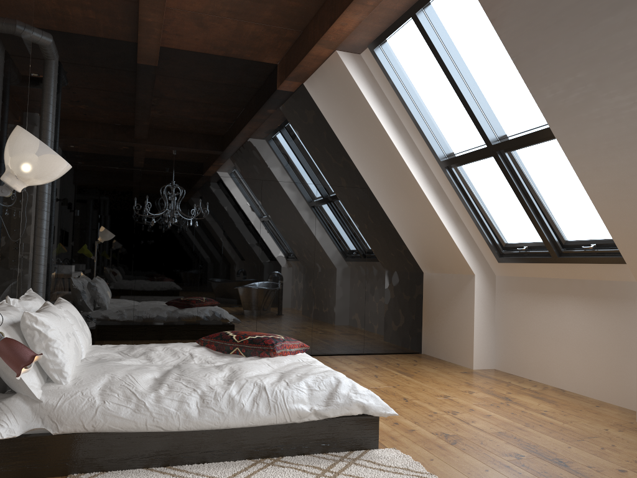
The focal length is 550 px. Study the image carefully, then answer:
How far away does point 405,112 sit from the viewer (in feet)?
18.1

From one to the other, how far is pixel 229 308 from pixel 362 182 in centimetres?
219

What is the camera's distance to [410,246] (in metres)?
6.76

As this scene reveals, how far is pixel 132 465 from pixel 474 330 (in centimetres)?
406

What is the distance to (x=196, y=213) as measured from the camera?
6.04 meters

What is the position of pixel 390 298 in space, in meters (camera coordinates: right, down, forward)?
(0.89, 0.73, 6.77)

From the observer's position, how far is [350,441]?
3.11 metres

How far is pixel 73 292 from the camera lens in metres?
5.62

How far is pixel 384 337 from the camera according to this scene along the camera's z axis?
6.72 meters

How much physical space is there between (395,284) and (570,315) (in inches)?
89.2

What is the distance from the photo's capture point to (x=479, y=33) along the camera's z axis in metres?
4.18

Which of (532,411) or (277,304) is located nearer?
(532,411)

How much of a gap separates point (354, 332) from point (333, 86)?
2847 millimetres

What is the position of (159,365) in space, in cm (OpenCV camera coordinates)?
(-103, 82, 359)

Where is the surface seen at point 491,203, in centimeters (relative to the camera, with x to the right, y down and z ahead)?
(169, -34, 540)

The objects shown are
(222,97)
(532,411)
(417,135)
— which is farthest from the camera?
(222,97)

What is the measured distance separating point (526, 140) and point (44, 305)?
3642 mm

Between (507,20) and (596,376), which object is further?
(596,376)

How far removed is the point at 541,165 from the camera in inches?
177

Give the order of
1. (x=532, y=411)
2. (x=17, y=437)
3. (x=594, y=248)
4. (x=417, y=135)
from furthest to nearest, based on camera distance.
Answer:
1. (x=417, y=135)
2. (x=594, y=248)
3. (x=532, y=411)
4. (x=17, y=437)

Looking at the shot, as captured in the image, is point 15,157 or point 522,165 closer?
point 15,157

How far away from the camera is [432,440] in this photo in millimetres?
3377

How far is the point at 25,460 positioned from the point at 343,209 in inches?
180
